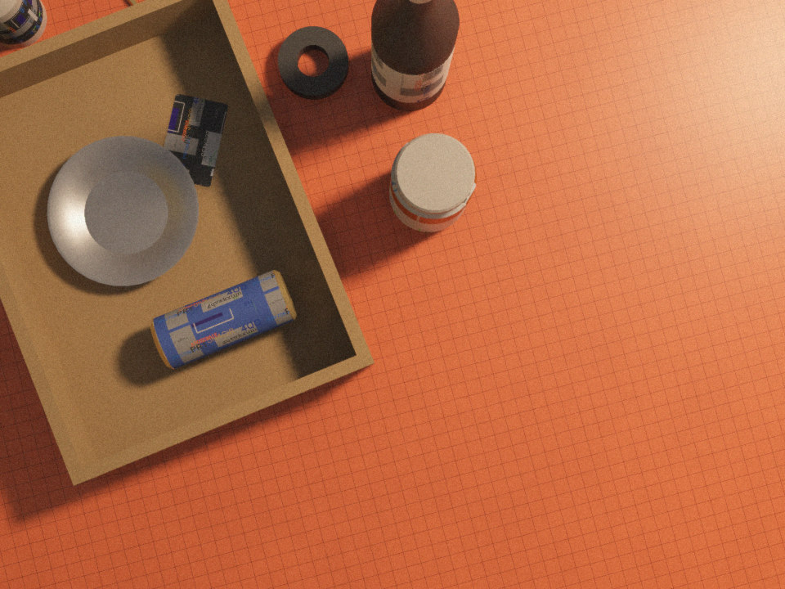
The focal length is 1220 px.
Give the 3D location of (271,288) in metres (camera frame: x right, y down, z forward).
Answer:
(-0.116, -0.006, 1.157)

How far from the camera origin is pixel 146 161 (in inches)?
47.42

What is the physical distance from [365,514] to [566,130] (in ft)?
1.422

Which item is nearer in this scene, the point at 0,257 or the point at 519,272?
the point at 0,257

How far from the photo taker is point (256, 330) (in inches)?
45.88

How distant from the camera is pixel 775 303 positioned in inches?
48.01

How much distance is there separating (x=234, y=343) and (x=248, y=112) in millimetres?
235

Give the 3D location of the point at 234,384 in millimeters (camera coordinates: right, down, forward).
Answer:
(-157, 89, 1202)

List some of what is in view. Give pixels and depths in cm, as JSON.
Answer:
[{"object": "plate", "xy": [123, 210], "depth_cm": 120.8}]

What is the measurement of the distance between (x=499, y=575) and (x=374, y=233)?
0.360m

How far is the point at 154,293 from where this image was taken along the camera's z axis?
1.207 m

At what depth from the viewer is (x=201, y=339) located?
1.155 metres

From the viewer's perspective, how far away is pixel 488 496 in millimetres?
1202

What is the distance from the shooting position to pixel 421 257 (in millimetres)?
1217

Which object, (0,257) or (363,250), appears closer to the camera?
(0,257)

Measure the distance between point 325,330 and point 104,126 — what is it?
301 millimetres

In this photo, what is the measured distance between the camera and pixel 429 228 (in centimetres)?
118.2
